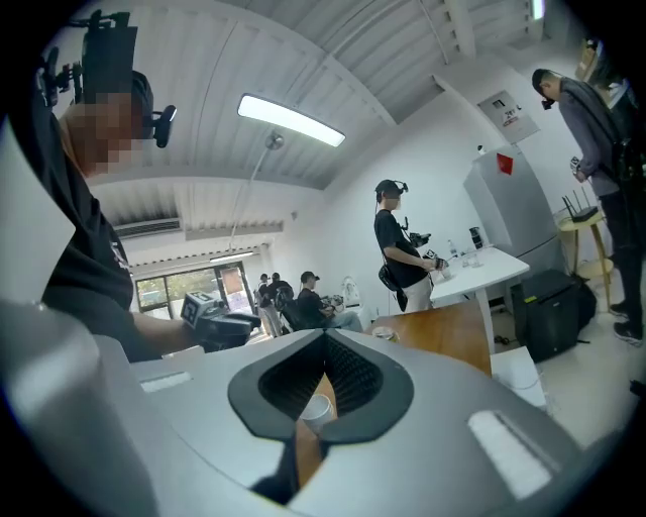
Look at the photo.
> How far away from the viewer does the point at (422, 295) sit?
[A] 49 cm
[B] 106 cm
B
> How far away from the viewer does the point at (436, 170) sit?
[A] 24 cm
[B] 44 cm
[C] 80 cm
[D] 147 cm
D
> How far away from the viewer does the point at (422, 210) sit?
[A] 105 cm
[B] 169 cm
B
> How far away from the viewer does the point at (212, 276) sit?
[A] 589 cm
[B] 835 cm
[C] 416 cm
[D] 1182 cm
C
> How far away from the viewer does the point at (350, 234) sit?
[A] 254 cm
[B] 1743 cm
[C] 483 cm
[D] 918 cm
A
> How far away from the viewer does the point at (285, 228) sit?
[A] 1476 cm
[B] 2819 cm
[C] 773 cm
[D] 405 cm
D
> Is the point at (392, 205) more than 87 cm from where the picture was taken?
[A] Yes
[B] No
A
